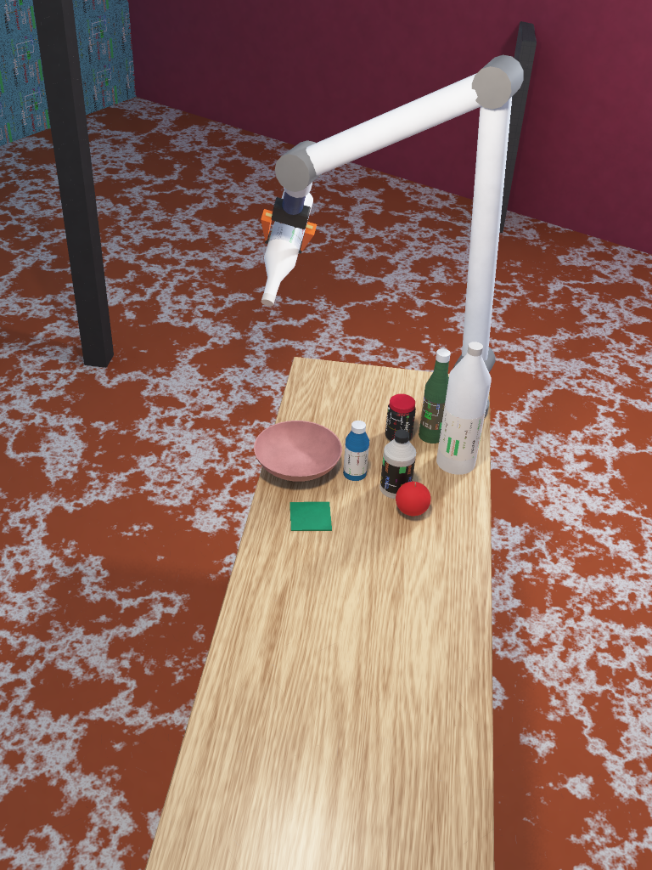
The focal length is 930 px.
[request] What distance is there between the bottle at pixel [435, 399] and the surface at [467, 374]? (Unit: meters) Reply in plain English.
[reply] I get 0.17 m.
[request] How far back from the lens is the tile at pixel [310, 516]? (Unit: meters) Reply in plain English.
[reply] Estimated at 1.93 m.
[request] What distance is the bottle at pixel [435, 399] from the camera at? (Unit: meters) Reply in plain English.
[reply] It's roughly 2.07 m from the lens.
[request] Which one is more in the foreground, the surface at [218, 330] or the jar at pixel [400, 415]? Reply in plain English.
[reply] The jar at pixel [400, 415] is in front.
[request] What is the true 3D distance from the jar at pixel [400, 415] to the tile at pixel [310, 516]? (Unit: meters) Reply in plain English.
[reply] Looks like 0.33 m.
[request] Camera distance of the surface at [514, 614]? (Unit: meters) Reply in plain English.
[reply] 2.54 m from the camera.
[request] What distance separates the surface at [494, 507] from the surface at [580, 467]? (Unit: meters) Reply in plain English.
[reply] About 0.37 m, straight-line.
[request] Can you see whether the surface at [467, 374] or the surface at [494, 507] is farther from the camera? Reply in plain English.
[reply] the surface at [494, 507]
